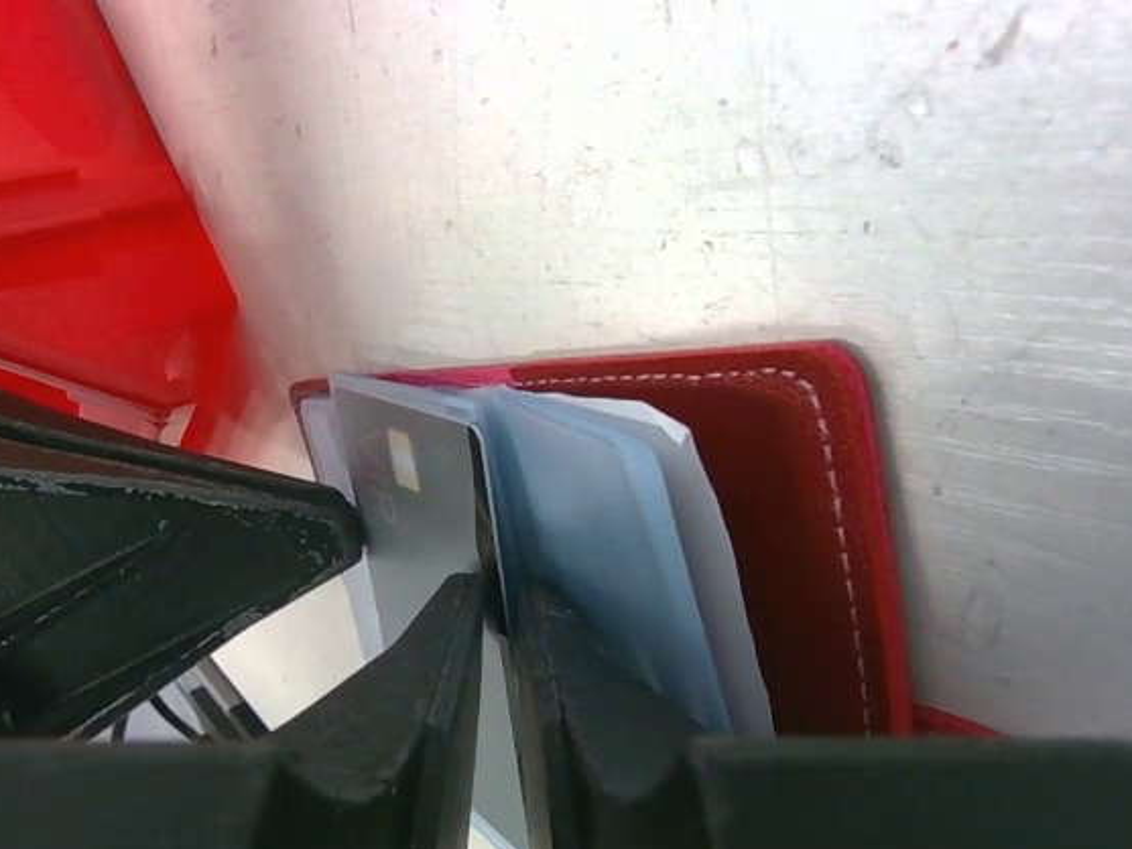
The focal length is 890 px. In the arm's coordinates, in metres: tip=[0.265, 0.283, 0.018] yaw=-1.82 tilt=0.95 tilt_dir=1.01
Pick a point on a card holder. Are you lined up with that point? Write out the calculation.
Card holder: at (771, 401)
Where the gripper would land if lowered straight down: (497, 593)
Offset right in the image ~ 0.042 m
Offset up in the image ~ 0.055 m
Image right, in the arm's axes = (cos(yaw), sin(yaw)) = (cos(-1.82), sin(-1.82)) = (-0.247, -0.969)
Image up, in the arm's axes = (-sin(yaw), cos(yaw)) = (0.969, -0.247)
Move = offset right * image right + offset up * image up = 0.042 * (-0.247, -0.969) + 0.055 * (0.969, -0.247) = (0.043, -0.054) m
New position = tip + move = (0.265, 0.283) + (0.043, -0.054) = (0.308, 0.229) m
Distance to move = sqrt(0.043**2 + (-0.054)**2) = 0.069 m
Lined up (within 0.02 m)? 0.069 >= 0.02, so no
